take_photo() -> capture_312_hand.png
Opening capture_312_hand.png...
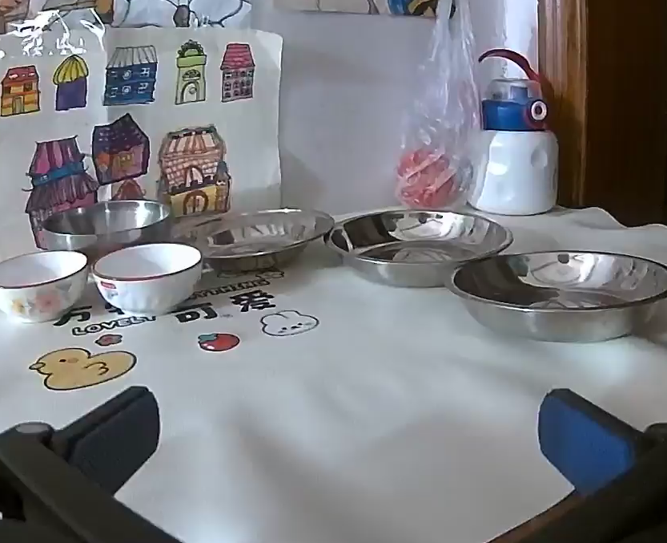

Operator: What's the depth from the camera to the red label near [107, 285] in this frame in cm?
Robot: 42.3
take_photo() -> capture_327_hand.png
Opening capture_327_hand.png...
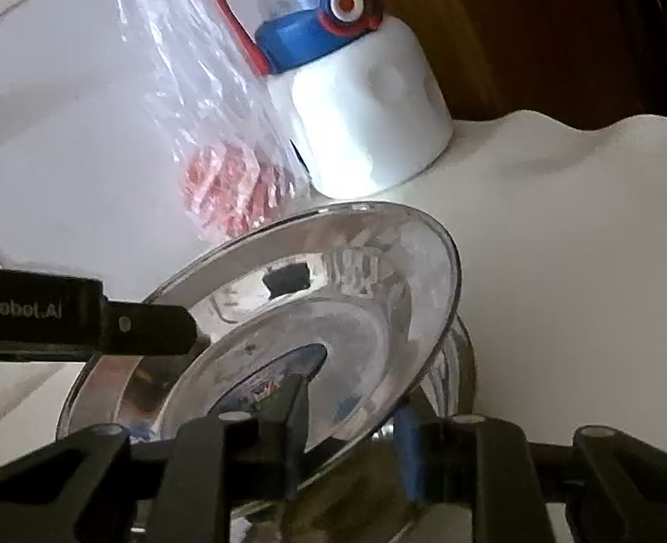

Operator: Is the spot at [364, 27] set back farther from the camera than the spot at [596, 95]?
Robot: nope
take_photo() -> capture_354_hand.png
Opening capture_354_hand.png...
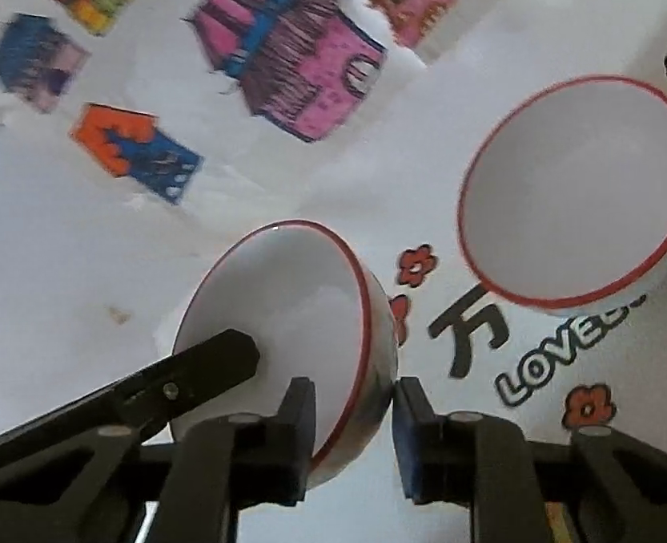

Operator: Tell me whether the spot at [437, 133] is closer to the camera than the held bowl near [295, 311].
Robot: nope
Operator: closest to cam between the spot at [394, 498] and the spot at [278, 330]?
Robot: spot at [278, 330]
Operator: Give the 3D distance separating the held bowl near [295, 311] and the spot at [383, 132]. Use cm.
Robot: 18.0
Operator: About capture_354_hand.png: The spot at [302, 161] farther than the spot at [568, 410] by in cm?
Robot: 17.4
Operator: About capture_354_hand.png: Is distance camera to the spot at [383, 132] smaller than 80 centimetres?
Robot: yep
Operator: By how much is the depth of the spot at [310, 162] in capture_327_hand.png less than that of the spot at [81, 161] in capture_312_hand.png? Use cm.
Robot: 16.9
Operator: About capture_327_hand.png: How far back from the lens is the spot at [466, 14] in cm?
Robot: 40.3
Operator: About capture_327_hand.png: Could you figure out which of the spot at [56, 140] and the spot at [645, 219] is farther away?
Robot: spot at [56, 140]
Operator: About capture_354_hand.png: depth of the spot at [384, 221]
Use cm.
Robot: 30.4
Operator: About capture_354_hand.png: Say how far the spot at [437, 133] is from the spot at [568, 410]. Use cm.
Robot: 16.7
